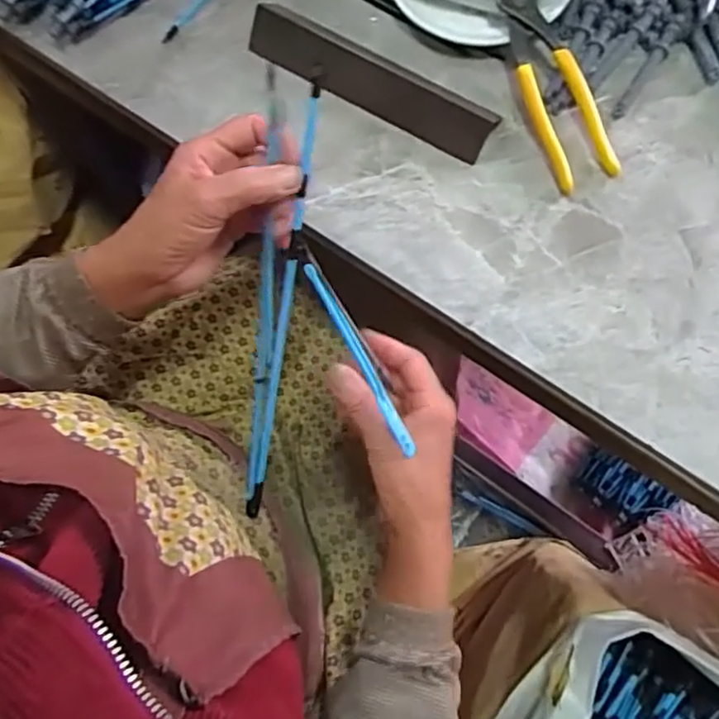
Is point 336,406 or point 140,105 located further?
point 336,406

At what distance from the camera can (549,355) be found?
1.548 ft

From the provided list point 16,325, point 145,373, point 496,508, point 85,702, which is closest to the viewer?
point 85,702

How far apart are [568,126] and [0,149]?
2.294ft

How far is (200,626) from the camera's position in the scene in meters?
0.29

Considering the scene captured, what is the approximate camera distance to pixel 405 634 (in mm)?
411

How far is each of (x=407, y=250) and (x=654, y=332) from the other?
0.19 metres

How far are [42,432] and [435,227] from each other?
1.031ft

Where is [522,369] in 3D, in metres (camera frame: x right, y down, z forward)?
(0.119, 0.007, 0.472)

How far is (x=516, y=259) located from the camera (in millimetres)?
494

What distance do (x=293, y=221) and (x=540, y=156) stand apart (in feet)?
0.70

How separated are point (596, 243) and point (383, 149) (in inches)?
7.17

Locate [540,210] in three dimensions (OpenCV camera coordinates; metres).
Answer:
(0.141, -0.116, 0.503)

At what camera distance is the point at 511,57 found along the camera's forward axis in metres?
0.53

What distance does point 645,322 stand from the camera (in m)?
0.48

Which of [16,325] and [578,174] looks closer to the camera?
[16,325]

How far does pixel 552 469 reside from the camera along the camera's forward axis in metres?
1.24

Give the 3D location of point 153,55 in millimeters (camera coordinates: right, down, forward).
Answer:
(-177, -261, 556)

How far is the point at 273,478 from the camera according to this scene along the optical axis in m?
0.61

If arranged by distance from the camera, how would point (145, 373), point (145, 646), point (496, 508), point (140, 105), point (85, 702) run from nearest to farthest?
1. point (85, 702)
2. point (145, 646)
3. point (140, 105)
4. point (145, 373)
5. point (496, 508)

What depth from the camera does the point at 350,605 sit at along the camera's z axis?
22.15 inches

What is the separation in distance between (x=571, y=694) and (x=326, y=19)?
615 millimetres
